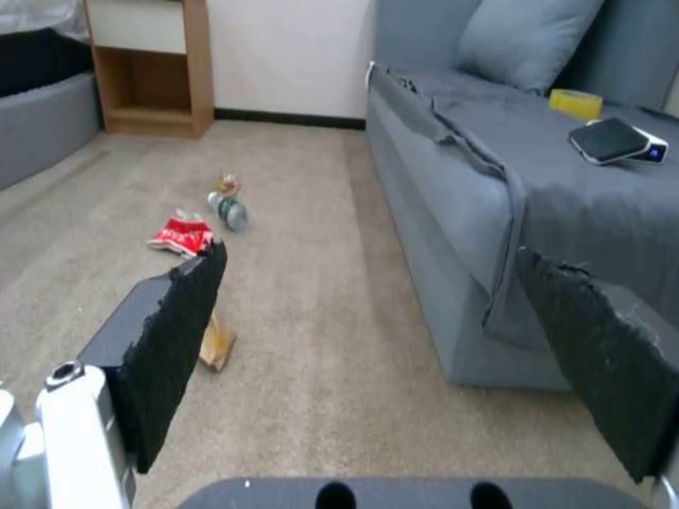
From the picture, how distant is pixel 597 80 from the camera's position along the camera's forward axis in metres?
1.088

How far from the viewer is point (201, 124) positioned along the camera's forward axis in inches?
63.91

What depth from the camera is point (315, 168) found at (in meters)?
1.425

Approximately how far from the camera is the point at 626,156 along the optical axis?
0.549m

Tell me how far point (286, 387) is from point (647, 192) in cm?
59.1

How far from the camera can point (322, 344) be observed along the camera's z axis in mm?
689

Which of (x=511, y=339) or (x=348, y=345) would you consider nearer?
(x=511, y=339)

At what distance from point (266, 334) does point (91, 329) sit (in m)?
0.332

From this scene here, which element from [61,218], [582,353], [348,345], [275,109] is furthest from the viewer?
[275,109]

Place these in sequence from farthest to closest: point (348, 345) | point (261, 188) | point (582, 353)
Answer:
1. point (261, 188)
2. point (348, 345)
3. point (582, 353)

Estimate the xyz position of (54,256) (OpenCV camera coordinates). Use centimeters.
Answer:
(-68.4, 0.2, 81.7)

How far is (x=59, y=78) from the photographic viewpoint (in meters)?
1.287

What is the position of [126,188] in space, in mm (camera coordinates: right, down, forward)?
(-705, -168, 1133)

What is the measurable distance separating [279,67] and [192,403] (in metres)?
1.529

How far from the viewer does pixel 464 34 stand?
1535mm

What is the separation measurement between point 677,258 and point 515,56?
82.6 centimetres

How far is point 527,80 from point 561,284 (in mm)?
1192

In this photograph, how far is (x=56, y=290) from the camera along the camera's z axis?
0.731 m

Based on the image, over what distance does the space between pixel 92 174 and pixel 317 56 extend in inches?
43.49

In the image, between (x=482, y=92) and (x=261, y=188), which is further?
(x=261, y=188)

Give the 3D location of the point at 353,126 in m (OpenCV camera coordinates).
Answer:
(0.078, -0.542, 1.912)

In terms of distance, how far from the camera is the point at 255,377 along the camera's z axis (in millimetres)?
612

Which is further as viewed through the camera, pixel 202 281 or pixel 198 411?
pixel 198 411
